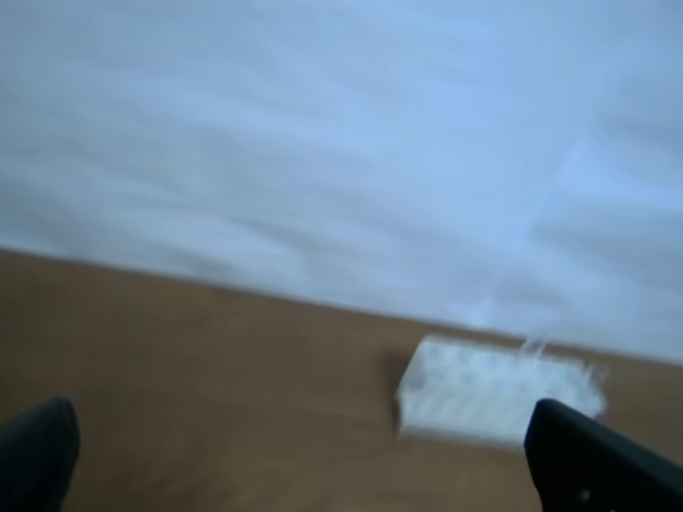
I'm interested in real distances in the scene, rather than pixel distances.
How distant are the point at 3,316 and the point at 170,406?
0.230m

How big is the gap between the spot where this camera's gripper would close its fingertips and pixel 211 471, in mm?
376

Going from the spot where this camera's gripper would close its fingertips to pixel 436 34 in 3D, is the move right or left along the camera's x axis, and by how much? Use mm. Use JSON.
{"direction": "right", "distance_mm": 95}

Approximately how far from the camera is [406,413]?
1.563ft

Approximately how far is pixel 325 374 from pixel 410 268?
0.558ft

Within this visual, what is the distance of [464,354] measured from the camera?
1.605 ft

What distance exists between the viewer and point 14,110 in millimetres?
468

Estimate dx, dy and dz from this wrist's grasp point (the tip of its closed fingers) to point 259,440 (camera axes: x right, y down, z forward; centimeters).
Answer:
(-7.3, 14.8, 35.5)

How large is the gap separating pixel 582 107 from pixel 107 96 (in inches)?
18.90

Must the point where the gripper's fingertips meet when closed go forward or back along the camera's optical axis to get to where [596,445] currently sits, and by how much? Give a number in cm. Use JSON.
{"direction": "back", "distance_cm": 1.7}

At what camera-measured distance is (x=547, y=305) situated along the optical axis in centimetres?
62.5

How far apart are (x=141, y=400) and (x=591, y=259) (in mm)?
540

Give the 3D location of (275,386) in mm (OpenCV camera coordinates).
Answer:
(-74, 145, 507)

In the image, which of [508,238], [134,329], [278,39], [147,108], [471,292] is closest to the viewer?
[278,39]

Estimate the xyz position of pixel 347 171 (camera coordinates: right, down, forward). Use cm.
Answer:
(0.6, -9.3, 50.9)

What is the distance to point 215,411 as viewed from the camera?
46.5 centimetres

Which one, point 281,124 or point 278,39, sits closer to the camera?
point 278,39

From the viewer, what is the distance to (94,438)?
0.412 metres

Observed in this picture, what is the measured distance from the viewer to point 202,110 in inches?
18.44

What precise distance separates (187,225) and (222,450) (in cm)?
26.5

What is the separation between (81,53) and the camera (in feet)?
1.428

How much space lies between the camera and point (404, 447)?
0.486 metres

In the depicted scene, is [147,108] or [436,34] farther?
[147,108]

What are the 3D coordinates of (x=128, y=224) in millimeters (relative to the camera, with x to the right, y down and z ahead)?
(-265, -40, 551)

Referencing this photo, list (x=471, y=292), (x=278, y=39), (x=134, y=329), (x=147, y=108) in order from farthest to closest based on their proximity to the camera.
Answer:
1. (x=471, y=292)
2. (x=134, y=329)
3. (x=147, y=108)
4. (x=278, y=39)

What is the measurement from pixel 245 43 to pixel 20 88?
9.80 inches

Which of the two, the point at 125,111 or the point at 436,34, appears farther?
the point at 125,111
